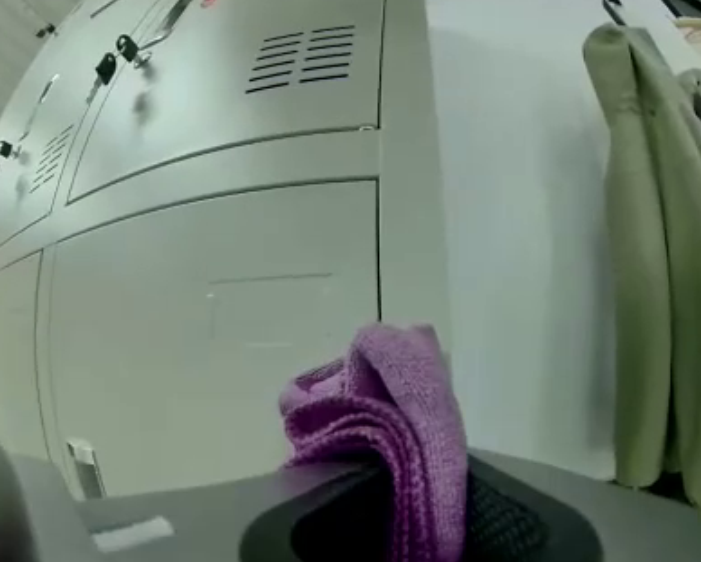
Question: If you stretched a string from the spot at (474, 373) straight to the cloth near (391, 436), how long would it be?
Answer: Approximately 48.4 cm.

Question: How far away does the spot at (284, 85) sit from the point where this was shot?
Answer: Approximately 15.8 cm.

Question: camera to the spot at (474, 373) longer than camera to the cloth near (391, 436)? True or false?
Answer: true

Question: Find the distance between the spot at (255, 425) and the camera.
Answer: That's 12.2 cm.

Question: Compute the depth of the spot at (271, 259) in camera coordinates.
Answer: Depth: 13.5 cm.

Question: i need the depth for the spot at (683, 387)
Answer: 17.8 cm, roughly.

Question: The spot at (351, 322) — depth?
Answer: Depth: 12.1 cm.

